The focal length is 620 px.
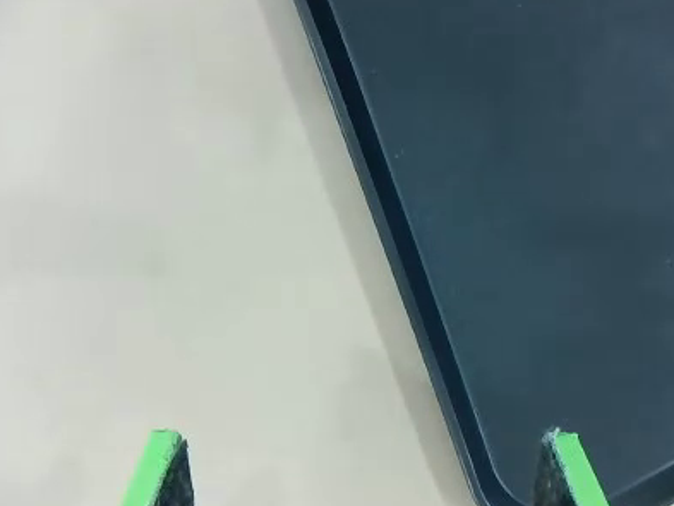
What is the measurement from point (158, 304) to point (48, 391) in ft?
0.222

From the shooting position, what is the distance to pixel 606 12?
0.817 ft

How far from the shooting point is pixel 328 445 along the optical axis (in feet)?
0.855

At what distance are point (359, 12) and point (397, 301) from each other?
0.122 metres

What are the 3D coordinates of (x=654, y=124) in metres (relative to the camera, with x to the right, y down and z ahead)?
(0.144, -0.060, 0.254)

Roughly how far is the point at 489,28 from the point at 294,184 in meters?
0.107

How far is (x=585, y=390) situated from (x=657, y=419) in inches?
1.81

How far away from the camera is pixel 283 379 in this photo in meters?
0.257

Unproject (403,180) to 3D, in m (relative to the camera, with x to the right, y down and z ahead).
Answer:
(0.027, -0.029, 0.250)

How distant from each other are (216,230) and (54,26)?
0.388 feet

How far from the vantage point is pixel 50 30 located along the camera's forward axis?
0.241 m

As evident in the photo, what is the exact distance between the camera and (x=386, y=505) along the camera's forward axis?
264mm

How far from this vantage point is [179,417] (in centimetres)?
25.7

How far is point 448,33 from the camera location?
0.246 m

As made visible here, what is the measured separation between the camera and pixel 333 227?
0.254m

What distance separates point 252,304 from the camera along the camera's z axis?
0.834 feet

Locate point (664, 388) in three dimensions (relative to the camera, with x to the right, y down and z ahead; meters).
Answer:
(0.157, 0.065, 0.263)

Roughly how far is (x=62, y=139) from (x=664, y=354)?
289 millimetres
